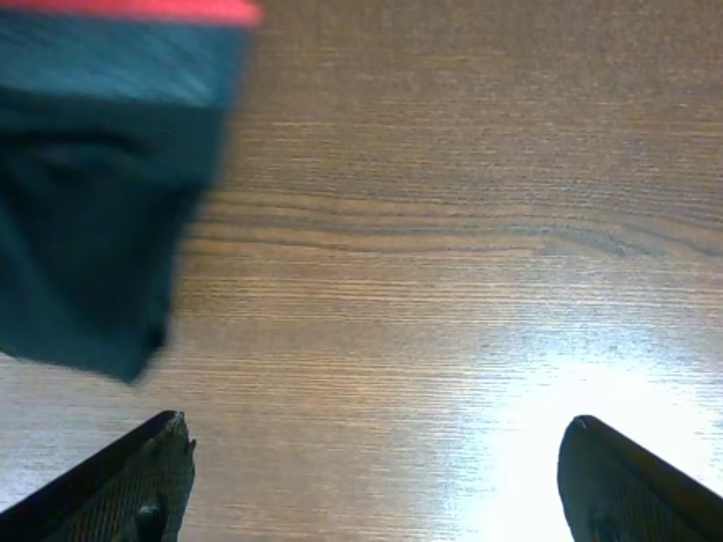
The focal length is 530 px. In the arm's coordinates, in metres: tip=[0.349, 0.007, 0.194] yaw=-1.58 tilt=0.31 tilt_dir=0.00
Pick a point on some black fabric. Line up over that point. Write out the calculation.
Black fabric: pixel (33, 184)
Going straight down, the gripper lands at: (378, 264)
Gap right in the image ≈ -0.192 m
Gap up in the image ≈ 0.044 m
Image right, in the arm's axes = (cos(yaw), sin(yaw)) = (cos(-1.58), sin(-1.58)) = (-0.009, -1.000)
Image up, in the arm's axes = (-sin(yaw), cos(yaw)) = (1.000, -0.009)
Move = gap right × image right + gap up × image up = -0.192 × (-0.009, -1.000) + 0.044 × (1.000, -0.009) = (0.046, 0.192) m
New position = tip + move = (0.349, 0.007) + (0.046, 0.192) = (0.395, 0.199) m
Distance to move = √(0.046² + 0.192²) = 0.197 m
Already lined up (within 0.02 m)? 0.197 ≥ 0.02, so no
